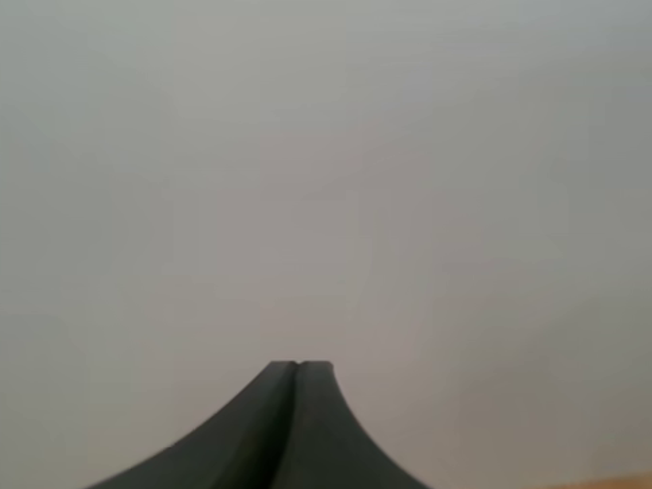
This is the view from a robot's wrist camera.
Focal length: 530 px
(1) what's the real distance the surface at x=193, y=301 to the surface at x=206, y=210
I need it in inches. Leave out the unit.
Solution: 3.1
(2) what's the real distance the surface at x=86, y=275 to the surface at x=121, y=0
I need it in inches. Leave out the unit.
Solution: 7.5
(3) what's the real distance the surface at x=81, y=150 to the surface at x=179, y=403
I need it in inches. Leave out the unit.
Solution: 9.3
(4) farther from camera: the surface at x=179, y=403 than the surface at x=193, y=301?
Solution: yes
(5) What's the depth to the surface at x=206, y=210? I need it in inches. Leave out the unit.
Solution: 14.0
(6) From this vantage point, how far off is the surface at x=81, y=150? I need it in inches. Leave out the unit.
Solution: 12.8
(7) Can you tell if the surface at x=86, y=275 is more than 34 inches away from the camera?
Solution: no
